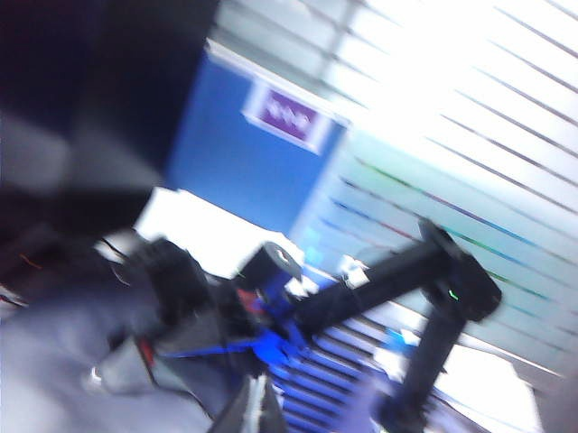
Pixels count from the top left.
Depth order question: does the surface at (554, 172) come after the surface at (31, 402) going away from the camera? Yes
Can you tell how far the surface at (312, 107) is from the camera? About 88.0 cm
Order the surface at (76, 168) and the surface at (558, 202) by distance to the camera: which is closest? The surface at (76, 168)
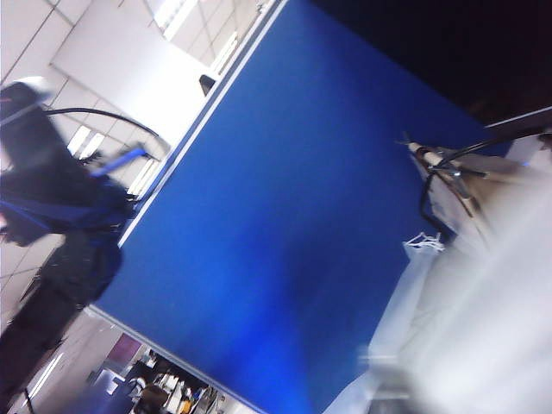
Depth order question: does the surface at (141, 33) come after the surface at (67, 377) going away from the camera? No
Can you tell how far the surface at (160, 131) is from the camera? About 233.7 cm
Order the surface at (3, 357) and the surface at (441, 131) by distance to the camera: which is closest? The surface at (3, 357)
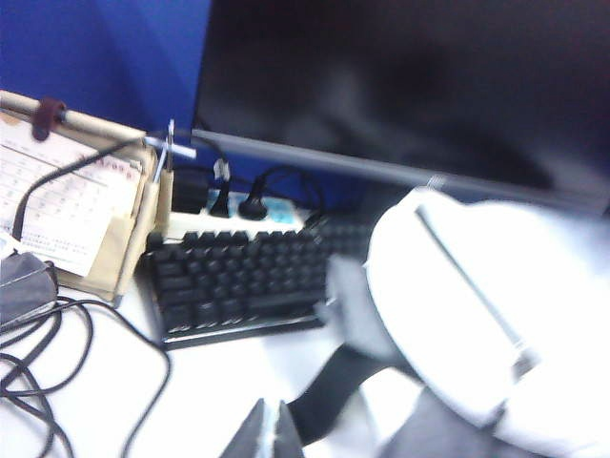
Depth order question: does the surface at (214, 114) come after the surface at (105, 433) going away from the camera? Yes
Can you tell how far the surface at (291, 81) is from the camera? About 45.5 cm
Order the surface at (239, 31) and the surface at (344, 348) by distance to the camera: which is closest? The surface at (344, 348)
